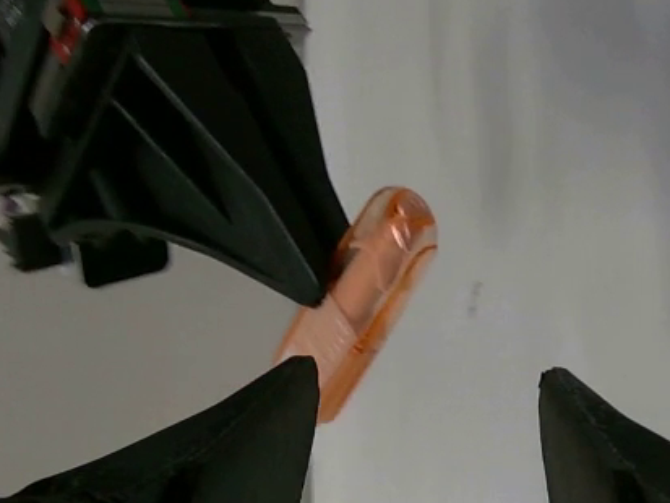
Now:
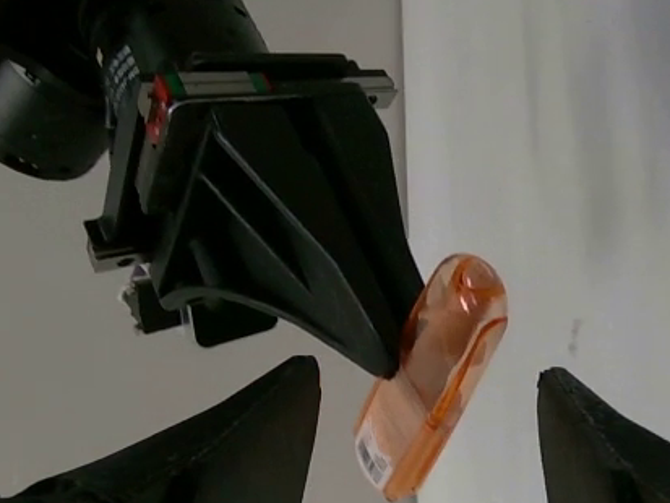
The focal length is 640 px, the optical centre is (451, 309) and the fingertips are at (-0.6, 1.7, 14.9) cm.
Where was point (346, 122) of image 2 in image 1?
[265, 56]
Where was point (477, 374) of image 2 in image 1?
[405, 299]
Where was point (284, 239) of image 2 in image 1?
[204, 170]
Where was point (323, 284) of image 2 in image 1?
[247, 217]
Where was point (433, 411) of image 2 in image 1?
[362, 335]
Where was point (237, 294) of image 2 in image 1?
[146, 227]
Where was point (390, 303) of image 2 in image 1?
[317, 235]
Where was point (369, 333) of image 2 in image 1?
[297, 263]
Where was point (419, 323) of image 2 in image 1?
[349, 253]
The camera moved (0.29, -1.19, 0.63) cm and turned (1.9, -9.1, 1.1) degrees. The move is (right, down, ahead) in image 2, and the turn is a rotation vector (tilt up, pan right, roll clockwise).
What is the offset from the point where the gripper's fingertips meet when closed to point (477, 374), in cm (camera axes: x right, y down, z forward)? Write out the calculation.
Same point in image 1: (405, 299)
Lens distortion: small
With the camera's turn undone = (405, 299) rotated by (-1.9, 9.1, -1.1) degrees = (507, 320)
Shift in y = 320 - 374 = -54 px
Pixels from centre = 320 - 309 = 11 px
Depth = (focal length * move down - pixels from centre * move ahead) / shift = (640 * (-1.19) - 11 * 0.63) / (-54) = (-761.6 - 6.93) / (-54) = -768.53 / (-54) = 14.2 cm
Right of the camera = (x - centre x) * depth / focal length = (477 - 451) * 14.2 / 640 = 0.6 cm
Down from the camera = (y - centre y) * depth / focal length = (374 - 309) * 14.2 / 640 = 1.4 cm
From the fingertips = (right, down, depth) - fingertips = (0.6, 1.4, 14.2) - (-0.6, 1.7, 14.9) = (1.2, -0.3, -0.7) cm
Between the fingers? yes
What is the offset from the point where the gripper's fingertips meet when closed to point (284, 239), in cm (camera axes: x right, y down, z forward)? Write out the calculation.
Same point in image 1: (204, 170)
Lens distortion: small
With the camera's turn undone = (204, 170) rotated by (-1.9, 9.1, -1.1) degrees = (314, 202)
Shift in y = 202 - 239 = -37 px
Pixels from centre = 202 - 309 = -107 px
Depth = (focal length * move down - pixels from centre * move ahead) / shift = (640 * (-1.19) - (-107) * 0.63) / (-37) = (-761.6 - (-67.41)) / (-37) = -694.19 / (-37) = 18.8 cm
Right of the camera = (x - centre x) * depth / focal length = (284 - 451) * 18.8 / 640 = -4.9 cm
Down from the camera = (y - centre y) * depth / focal length = (239 - 309) * 18.8 / 640 = -2.1 cm
From the fingertips = (right, down, depth) - fingertips = (-4.9, -2.1, 18.8) - (-0.6, 1.7, 14.9) = (-4.3, -3.8, 3.9) cm
Between the fingers? no
